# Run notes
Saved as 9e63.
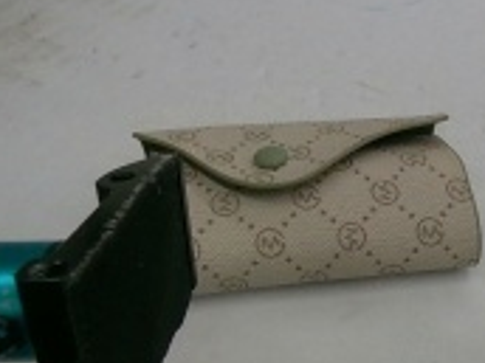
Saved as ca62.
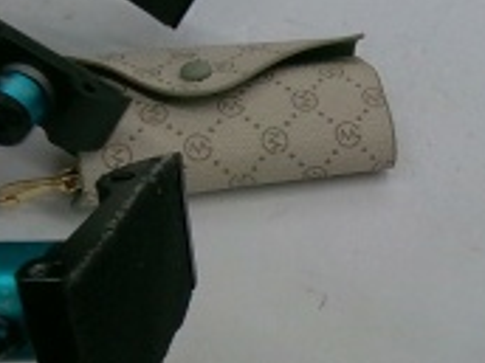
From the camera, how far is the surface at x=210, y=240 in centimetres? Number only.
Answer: 20
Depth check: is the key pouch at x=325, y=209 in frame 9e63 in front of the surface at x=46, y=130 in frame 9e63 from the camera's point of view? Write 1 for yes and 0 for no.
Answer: 1
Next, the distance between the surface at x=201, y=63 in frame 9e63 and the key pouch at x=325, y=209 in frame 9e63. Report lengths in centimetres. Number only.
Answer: 13
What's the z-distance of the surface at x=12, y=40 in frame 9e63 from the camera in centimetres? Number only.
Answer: 32
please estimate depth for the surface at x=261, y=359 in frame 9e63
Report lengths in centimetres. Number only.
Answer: 17
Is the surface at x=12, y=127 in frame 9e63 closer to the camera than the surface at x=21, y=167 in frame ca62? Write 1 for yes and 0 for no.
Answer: 0
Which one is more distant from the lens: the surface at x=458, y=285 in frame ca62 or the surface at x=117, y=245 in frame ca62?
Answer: surface at x=458, y=285 in frame ca62
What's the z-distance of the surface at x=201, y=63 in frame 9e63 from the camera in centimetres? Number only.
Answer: 29
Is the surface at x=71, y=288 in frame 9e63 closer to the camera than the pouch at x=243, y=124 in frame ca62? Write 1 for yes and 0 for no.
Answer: 1
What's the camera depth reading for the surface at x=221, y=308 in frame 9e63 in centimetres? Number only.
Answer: 19
